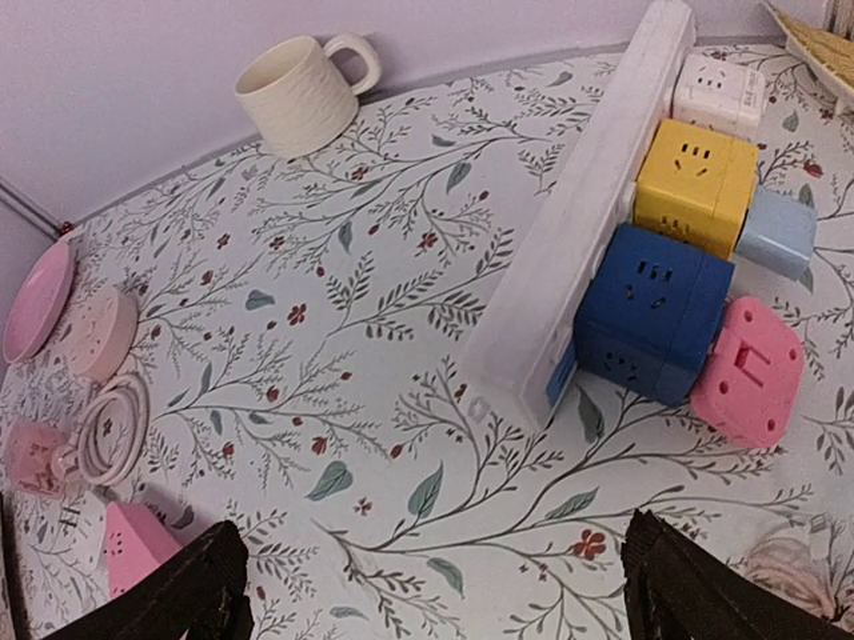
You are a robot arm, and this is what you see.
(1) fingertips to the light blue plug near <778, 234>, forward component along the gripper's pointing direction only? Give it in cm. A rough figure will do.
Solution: 13 cm.
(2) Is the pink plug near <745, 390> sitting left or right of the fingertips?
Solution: Right.
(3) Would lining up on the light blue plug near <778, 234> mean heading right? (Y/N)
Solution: Y.
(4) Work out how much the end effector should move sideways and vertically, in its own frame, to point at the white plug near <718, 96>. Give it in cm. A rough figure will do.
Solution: Right 17 cm, up 12 cm.
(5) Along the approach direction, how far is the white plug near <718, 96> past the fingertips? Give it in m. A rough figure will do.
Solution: 0.19 m.
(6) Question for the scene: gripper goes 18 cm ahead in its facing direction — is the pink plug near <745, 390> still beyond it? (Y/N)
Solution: N.
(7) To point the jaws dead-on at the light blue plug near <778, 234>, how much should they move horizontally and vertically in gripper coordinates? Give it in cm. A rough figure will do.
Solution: Right 18 cm, up 5 cm.
